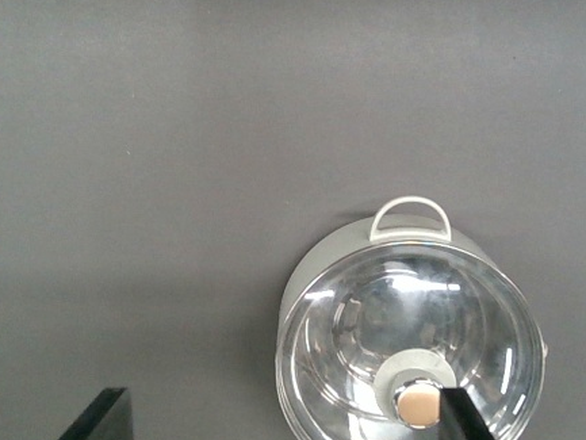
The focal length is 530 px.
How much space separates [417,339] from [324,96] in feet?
0.903

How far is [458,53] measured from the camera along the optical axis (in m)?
0.541

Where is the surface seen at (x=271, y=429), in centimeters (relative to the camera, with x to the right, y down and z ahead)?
(-2.5, 24.9, 62.0)

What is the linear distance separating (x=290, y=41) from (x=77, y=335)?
15.99 inches

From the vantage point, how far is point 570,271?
22.65 inches

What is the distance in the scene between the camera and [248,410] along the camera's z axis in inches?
24.28

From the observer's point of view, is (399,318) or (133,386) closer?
(399,318)

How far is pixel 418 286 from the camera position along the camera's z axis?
531 millimetres

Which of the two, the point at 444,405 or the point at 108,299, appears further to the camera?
the point at 108,299

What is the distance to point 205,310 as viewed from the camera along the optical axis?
1.960 feet

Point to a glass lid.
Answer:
(410, 356)

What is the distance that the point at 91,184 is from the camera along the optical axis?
577 millimetres

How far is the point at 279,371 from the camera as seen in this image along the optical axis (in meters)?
0.477

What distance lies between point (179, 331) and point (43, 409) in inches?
7.60

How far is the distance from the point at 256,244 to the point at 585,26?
1.365 ft

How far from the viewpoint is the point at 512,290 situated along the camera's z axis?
44.4 cm

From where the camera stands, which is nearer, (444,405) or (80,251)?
(444,405)

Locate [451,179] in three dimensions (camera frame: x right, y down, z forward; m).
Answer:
(0.172, -0.044, 0.563)
